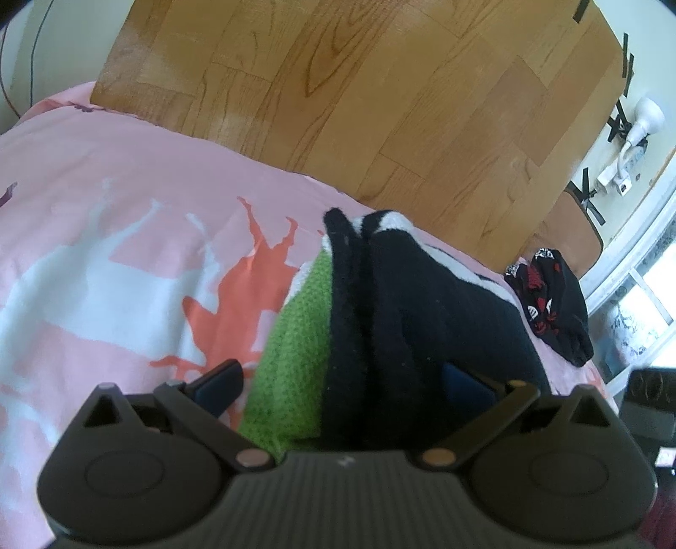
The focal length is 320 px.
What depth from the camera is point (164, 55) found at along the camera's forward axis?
0.252 m

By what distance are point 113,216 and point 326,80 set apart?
29.6 centimetres

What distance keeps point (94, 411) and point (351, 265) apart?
0.346ft

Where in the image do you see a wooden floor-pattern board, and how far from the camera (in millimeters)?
(338, 85), 334 millimeters

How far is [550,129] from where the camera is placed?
15.66 inches

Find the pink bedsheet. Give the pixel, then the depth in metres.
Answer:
(105, 210), 0.164 metres

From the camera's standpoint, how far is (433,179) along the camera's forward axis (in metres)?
0.446

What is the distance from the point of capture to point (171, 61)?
0.261 metres

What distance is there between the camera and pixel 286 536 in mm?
38

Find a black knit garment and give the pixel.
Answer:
(402, 295)

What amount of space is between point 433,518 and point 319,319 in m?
0.094

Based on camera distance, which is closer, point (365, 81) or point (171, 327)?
point (171, 327)

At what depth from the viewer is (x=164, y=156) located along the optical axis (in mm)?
256

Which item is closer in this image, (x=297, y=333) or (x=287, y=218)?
(x=297, y=333)

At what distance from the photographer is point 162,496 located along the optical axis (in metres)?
0.042

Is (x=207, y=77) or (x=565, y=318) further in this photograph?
(x=565, y=318)

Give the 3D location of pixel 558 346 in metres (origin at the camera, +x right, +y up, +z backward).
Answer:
(0.353, -0.097, -0.431)

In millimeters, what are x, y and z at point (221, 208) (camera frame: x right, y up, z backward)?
(-104, 66, -241)

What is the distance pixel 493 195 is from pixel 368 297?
0.457 m

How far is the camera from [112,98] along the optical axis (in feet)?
0.835
